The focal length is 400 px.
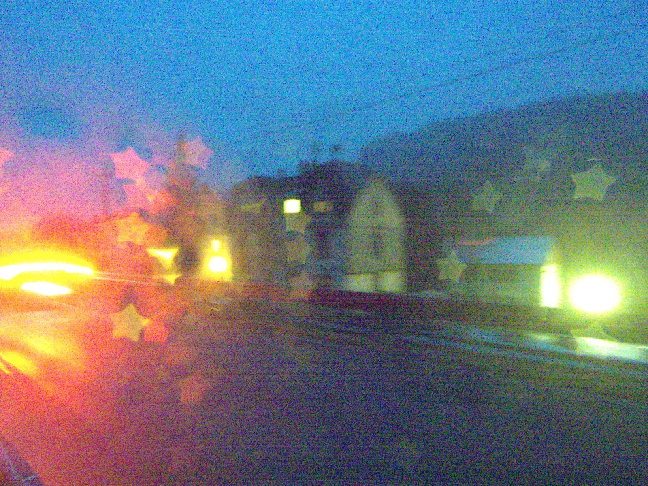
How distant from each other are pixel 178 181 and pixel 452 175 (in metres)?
25.5

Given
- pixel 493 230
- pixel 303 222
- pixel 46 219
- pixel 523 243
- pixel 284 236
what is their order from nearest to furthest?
pixel 303 222 → pixel 284 236 → pixel 493 230 → pixel 523 243 → pixel 46 219

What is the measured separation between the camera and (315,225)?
2957 cm

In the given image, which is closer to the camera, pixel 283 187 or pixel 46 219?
pixel 283 187

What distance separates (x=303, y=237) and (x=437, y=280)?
12.1 metres

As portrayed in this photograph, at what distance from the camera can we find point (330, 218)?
2852cm

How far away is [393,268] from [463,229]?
7798 mm

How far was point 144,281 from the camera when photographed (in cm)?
1180

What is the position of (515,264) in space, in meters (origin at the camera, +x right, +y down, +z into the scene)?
(18.98, 2.07, 40.29)

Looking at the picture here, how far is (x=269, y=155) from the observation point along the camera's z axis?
2.12 m

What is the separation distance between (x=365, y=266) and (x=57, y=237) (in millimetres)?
49152

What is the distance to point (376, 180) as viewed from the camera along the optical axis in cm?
3041

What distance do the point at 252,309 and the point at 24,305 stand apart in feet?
57.6

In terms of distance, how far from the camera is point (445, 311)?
59.4 ft

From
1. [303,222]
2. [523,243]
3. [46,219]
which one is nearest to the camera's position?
[303,222]

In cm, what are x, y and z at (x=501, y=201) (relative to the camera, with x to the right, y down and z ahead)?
(1487, -337, 3415)

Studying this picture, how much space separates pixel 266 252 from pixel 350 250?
29.1 ft

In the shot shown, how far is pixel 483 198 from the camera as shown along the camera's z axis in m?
34.4

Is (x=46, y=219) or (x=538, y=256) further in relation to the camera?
(x=46, y=219)

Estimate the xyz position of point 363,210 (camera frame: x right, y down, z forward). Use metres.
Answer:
(2.89, -2.31, 29.57)

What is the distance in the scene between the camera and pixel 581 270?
66.9 meters

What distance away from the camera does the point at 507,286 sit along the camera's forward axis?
134 ft

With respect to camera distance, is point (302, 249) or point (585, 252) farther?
point (585, 252)
